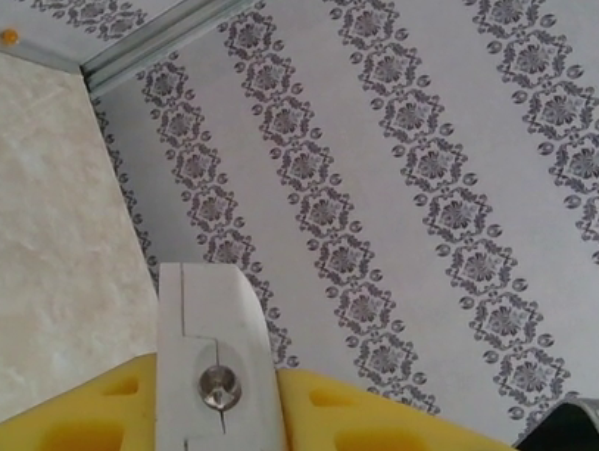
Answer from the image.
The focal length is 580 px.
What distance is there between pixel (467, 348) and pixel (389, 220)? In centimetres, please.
roughly 15.8 centimetres
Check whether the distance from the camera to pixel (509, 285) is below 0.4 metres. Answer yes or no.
no
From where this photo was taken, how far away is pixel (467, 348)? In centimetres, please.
Maybe 65.3 centimetres.
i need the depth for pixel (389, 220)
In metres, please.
That's 0.674 metres.
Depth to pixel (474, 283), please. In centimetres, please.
That's 64.9 centimetres.
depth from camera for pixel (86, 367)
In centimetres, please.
51.8 centimetres or so.
